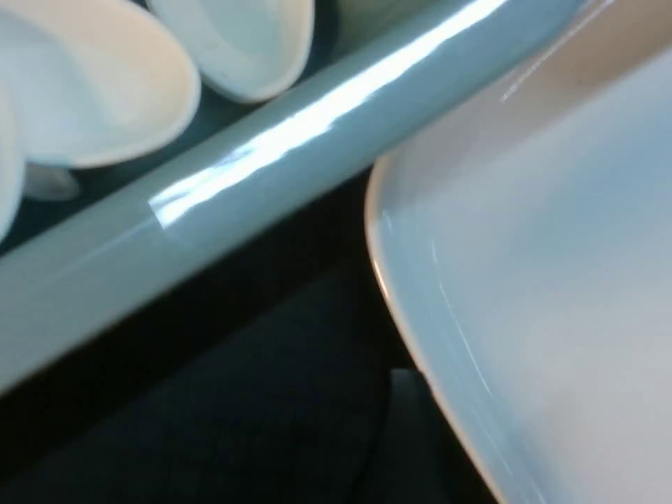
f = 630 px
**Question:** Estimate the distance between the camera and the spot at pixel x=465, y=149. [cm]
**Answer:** about 17.9 cm

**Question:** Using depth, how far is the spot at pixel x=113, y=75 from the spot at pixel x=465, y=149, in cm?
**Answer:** about 9.5 cm

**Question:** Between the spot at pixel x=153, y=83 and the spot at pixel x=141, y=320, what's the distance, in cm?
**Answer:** about 6.0 cm

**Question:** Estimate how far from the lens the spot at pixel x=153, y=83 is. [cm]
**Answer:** about 13.6 cm

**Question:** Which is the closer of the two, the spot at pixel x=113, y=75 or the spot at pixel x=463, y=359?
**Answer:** the spot at pixel x=113, y=75

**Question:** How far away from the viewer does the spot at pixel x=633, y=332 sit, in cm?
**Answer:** about 18.3 cm

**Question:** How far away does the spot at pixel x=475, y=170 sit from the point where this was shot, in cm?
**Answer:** about 17.9 cm

